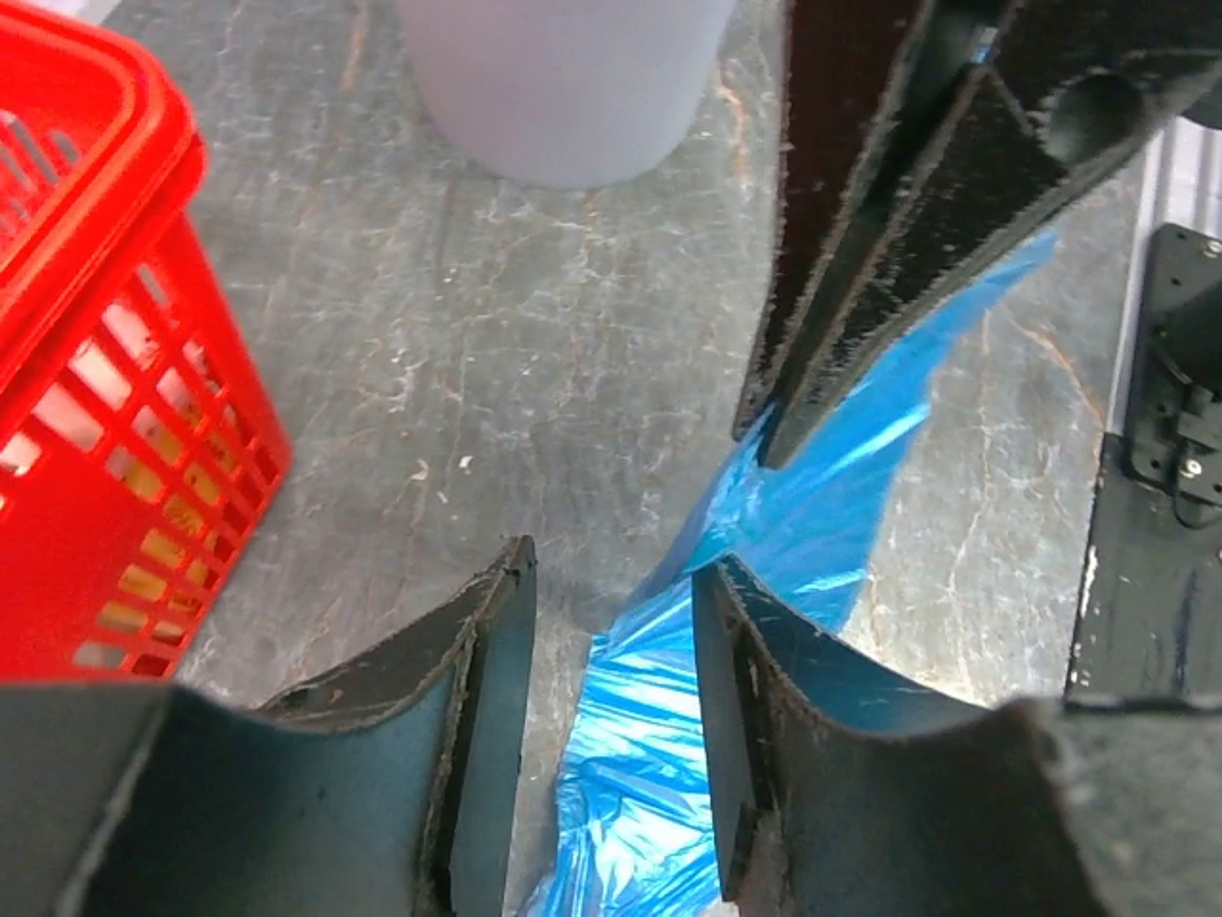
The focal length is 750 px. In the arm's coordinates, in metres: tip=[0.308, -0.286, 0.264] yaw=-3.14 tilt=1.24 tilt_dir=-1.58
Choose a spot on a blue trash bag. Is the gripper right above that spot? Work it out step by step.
Blue trash bag: at (634, 854)
Going straight down, the gripper lands at: (590, 677)
Offset right in the picture ≈ 0.021 m
Offset up in the picture ≈ -0.081 m
Picture right, in the arm's axes = (cos(yaw), sin(yaw)) = (cos(-3.14), sin(-3.14)) = (-1.000, -0.002)
Picture up, in the arm's axes = (-sin(yaw), cos(yaw)) = (0.002, -1.000)
Move = offset right × picture right + offset up × picture up = 0.021 × (-1.000, -0.002) + (-0.081) × (0.002, -1.000) = (-0.021, 0.081) m
New position = tip + move = (0.308, -0.286) + (-0.021, 0.081) = (0.287, -0.205) m
Length of the move = √((-0.021)² + 0.081²) = 0.084 m
Lined up (within 0.02 m)? 0.084 ≥ 0.02, so no
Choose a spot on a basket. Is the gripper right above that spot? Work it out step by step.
Basket: at (142, 438)
Going straight down, the gripper lands at: (590, 677)
Offset right in the picture ≈ -0.156 m
Offset up in the picture ≈ 0.062 m
Picture right, in the arm's axes = (cos(yaw), sin(yaw)) = (cos(-3.14), sin(-3.14)) = (-1.000, -0.002)
Picture up, in the arm's axes = (-sin(yaw), cos(yaw)) = (0.002, -1.000)
Move = offset right × picture right + offset up × picture up = -0.156 × (-1.000, -0.002) + 0.062 × (0.002, -1.000) = (0.156, -0.062) m
New position = tip + move = (0.308, -0.286) + (0.156, -0.062) = (0.464, -0.348) m
Length of the move = √(0.156² + (-0.062)²) = 0.168 m
Lined up (within 0.02 m)? 0.168 ≥ 0.02, so no
